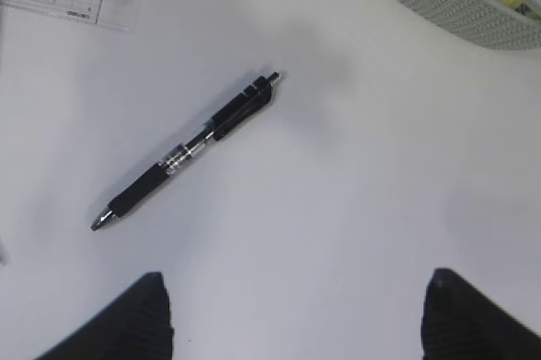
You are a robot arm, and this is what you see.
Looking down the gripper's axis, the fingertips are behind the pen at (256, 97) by 205 mm.
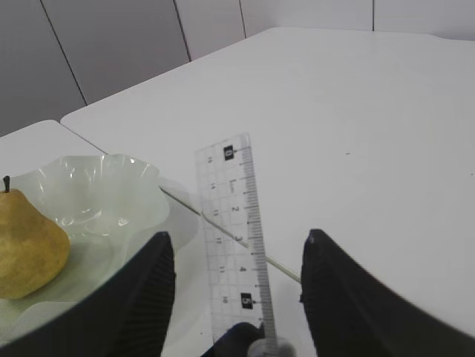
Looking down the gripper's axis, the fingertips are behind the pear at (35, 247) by 149 mm.
